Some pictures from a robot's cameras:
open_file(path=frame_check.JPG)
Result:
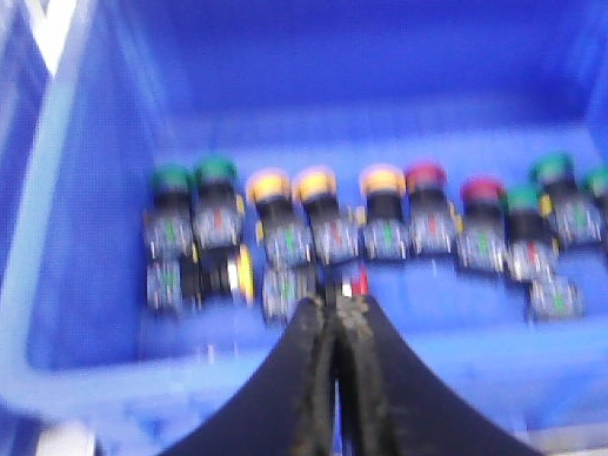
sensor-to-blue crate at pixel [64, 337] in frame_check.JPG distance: 30.3 cm
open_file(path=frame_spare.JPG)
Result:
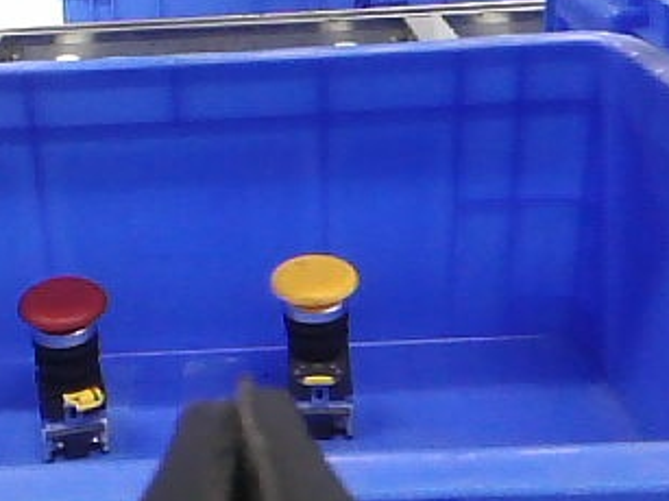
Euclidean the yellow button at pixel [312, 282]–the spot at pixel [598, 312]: 15.4 cm
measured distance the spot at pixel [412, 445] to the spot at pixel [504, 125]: 15.7 cm
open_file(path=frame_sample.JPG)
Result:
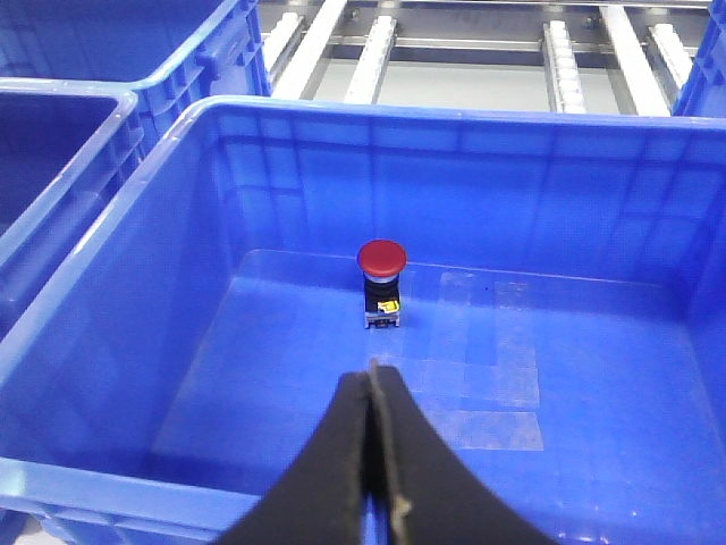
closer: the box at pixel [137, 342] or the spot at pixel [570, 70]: the box at pixel [137, 342]
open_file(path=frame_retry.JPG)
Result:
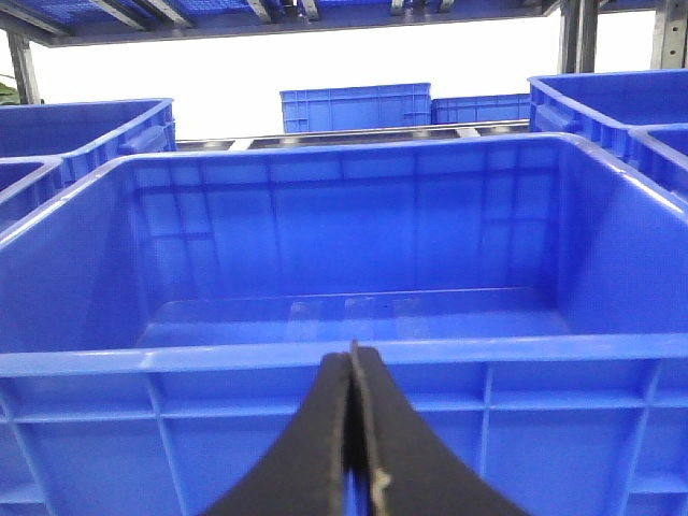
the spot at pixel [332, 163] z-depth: 49.4 cm
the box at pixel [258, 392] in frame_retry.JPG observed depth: 22.0 cm
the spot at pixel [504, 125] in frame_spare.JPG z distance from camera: 52.2 cm
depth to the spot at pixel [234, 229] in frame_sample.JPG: 51.8 cm
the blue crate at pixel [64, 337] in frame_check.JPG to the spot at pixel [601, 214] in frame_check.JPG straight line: 38.5 cm
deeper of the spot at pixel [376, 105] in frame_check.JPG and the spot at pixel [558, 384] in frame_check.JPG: the spot at pixel [376, 105] in frame_check.JPG
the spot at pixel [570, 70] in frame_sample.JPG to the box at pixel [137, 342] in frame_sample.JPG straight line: 75.3 cm
